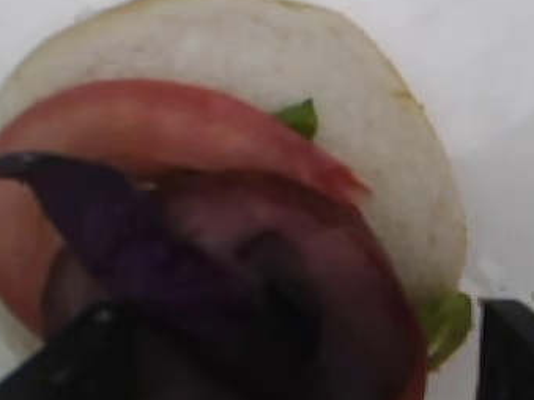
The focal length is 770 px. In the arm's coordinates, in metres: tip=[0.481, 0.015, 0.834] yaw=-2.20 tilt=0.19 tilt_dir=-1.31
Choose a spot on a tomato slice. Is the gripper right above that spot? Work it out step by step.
Tomato slice: pixel (136, 137)
Spot straight below the gripper: (308, 354)
Offset right in the image ≈ -0.026 m
Offset up in the image ≈ 0.033 m
Image right, in the arm's axes = (cos(yaw), sin(yaw)) = (cos(-2.20), sin(-2.20)) = (-0.589, -0.808)
Image up, in the arm's axes = (-sin(yaw), cos(yaw)) = (0.808, -0.589)
Move = offset right · image right + offset up · image up = -0.026 · (-0.589, -0.808) + 0.033 · (0.808, -0.589) = (0.042, 0.002) m
Goal = tip + move = (0.481, 0.015) + (0.042, 0.002) = (0.523, 0.017) m
Distance to move = √(0.042² + 0.002²) = 0.042 m
Lined up (within 0.02 m)? 0.042 ≥ 0.02, so no
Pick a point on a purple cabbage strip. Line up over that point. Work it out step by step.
Purple cabbage strip: pixel (152, 270)
Spot straight below the gripper: (308, 354)
Offset right in the image ≈ -0.023 m
Offset up in the image ≈ 0.015 m
Image right, in the arm's axes = (cos(yaw), sin(yaw)) = (cos(-2.20), sin(-2.20)) = (-0.589, -0.808)
Image up, in the arm's axes = (-sin(yaw), cos(yaw)) = (0.808, -0.589)
Move = offset right · image right + offset up · image up = -0.023 · (-0.589, -0.808) + 0.015 · (0.808, -0.589) = (0.026, 0.010) m
Goal = tip + move = (0.481, 0.015) + (0.026, 0.010) = (0.507, 0.025) m
Distance to move = √(0.026² + 0.010²) = 0.028 m
Lined up before the move (within 0.02 m)? 0.028 ≥ 0.02, so no
